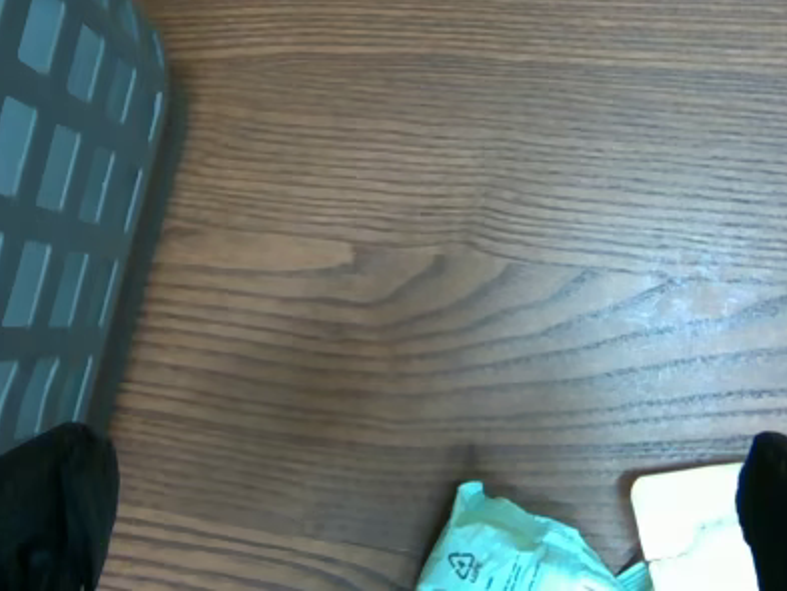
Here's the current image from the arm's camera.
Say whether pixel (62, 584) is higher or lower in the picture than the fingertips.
lower
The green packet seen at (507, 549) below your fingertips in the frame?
yes
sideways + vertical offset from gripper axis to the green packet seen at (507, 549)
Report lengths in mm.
right 31, down 133
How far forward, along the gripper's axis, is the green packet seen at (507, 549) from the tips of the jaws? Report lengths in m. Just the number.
0.088
